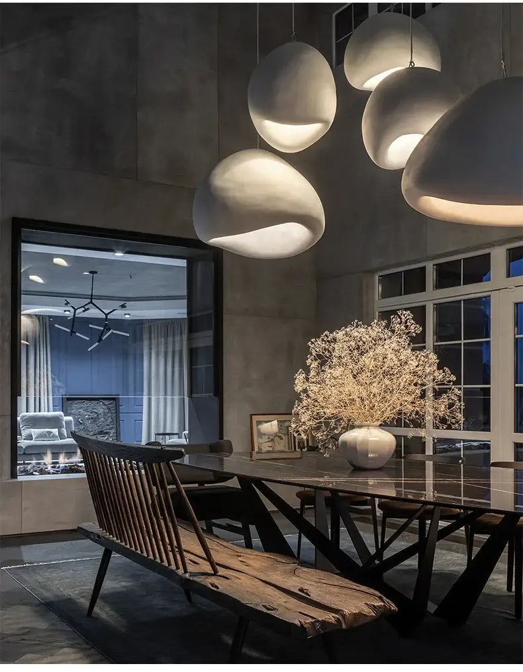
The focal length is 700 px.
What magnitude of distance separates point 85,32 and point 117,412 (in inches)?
146

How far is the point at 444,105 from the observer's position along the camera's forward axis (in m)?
2.78

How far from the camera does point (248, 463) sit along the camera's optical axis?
13.0ft

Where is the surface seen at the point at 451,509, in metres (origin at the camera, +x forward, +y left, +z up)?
(3.99, -1.08, -0.99)

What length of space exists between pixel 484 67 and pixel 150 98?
325cm

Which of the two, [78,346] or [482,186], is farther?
[78,346]

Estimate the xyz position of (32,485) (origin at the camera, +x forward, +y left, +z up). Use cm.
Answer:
(614, 201, -132)

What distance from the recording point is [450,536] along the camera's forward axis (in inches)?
230

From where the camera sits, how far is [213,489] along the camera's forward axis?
184 inches

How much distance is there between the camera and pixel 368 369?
357 cm

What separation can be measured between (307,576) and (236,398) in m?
4.81

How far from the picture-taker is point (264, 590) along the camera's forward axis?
2.41m

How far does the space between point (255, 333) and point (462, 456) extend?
2595mm

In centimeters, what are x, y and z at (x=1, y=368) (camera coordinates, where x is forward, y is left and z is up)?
(610, 227, -29)

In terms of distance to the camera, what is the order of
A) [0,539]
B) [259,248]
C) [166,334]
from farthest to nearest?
1. [166,334]
2. [0,539]
3. [259,248]

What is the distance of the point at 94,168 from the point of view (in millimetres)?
6703

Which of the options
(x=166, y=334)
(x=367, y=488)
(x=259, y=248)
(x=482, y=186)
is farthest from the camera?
(x=166, y=334)

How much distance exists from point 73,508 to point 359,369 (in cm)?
371

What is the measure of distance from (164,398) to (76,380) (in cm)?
94

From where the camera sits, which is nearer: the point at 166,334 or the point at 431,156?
the point at 431,156

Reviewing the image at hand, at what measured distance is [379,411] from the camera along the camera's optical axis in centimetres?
358

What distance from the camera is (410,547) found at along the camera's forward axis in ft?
11.4

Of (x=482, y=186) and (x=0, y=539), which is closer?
(x=482, y=186)
